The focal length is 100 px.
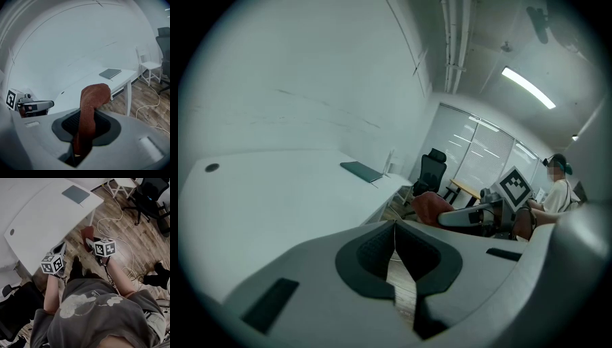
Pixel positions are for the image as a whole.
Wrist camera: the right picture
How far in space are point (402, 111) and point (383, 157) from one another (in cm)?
79.5

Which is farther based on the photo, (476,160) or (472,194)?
(476,160)

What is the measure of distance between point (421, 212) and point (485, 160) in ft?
9.89

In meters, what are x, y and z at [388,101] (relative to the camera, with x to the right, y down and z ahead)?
(-0.081, -0.863, 1.072)

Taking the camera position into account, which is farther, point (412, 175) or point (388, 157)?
point (412, 175)

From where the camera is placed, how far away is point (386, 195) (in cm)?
46.2

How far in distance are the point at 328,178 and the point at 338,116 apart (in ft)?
1.75

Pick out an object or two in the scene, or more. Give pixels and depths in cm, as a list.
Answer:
- notebook [362, 172]: 56.0 cm
- cloth [432, 206]: 20.3 cm

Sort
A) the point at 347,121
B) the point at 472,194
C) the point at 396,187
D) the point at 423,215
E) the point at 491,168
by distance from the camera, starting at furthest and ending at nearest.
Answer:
the point at 491,168
the point at 472,194
the point at 347,121
the point at 396,187
the point at 423,215

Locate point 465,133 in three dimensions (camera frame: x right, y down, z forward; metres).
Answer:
(1.806, -1.038, 2.225)

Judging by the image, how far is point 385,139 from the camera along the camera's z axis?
4.704 ft

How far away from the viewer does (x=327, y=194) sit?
12.18 inches

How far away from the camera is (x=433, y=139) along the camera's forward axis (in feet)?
8.35

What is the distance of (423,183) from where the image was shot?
1440mm

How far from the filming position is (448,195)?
5.345ft

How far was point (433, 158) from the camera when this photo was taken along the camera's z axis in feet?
5.85

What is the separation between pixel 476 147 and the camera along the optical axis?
7.177 feet

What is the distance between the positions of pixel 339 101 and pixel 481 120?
10.140 ft
